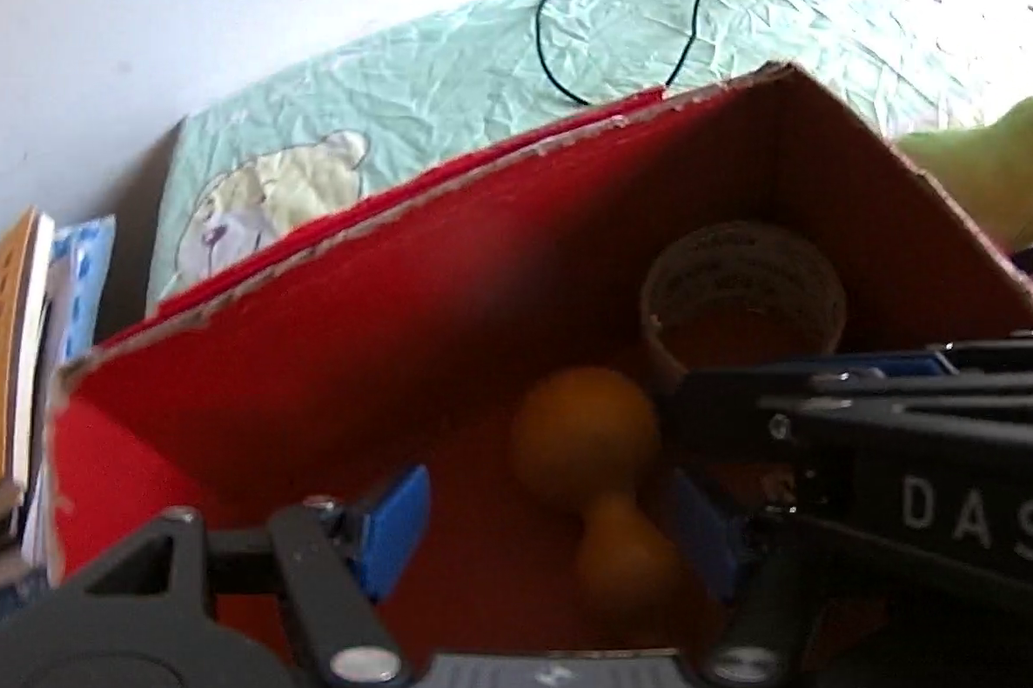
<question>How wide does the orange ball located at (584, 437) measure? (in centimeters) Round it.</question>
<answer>about 5 centimeters</answer>
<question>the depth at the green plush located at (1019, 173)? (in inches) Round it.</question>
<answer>about 9 inches</answer>
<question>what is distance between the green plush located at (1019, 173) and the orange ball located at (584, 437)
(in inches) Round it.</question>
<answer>about 8 inches</answer>
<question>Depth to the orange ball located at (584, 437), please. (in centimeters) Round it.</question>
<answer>about 23 centimeters</answer>
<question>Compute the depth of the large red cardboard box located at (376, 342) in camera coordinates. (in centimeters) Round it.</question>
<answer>about 24 centimeters</answer>
